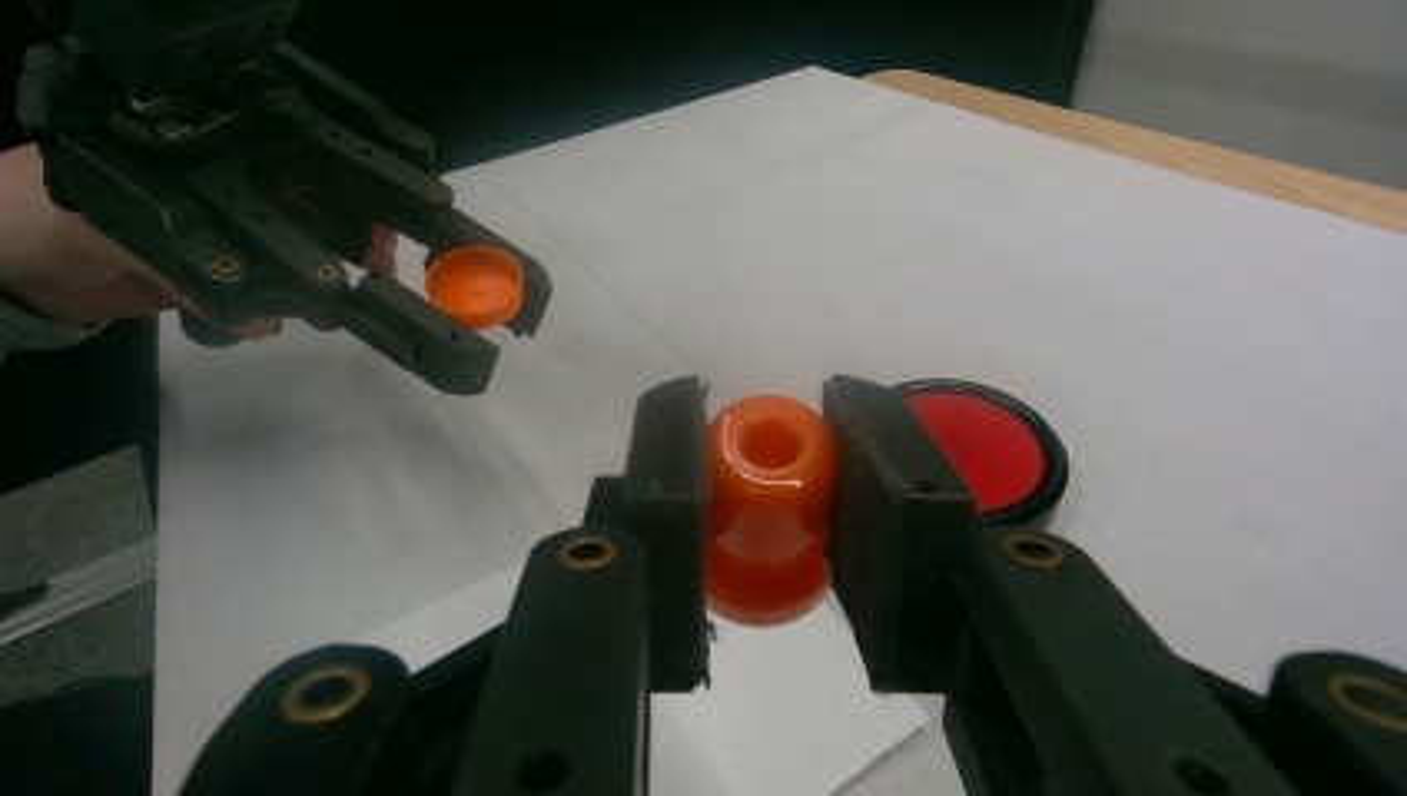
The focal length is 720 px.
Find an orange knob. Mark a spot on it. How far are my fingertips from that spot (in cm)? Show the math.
Where the fingertips would meet: pixel (758, 452), depth ≈ 11.2 cm
Orange knob: pixel (768, 439), depth ≈ 9.6 cm
Ahead = object depth − fingertip depth = 9.6 − 11.2 = -1.6 cm
Right of the fingertips ≈ 0.0 cm
Down from the fingertips ≈ -0.3 cm
Straight-line distance = √(ahead² + right² + down²) = √((-1.6)² + 0.0² + (-0.3)²) = 1.6 cm
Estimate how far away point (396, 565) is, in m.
0.229
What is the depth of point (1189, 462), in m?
0.227
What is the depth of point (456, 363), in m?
0.189
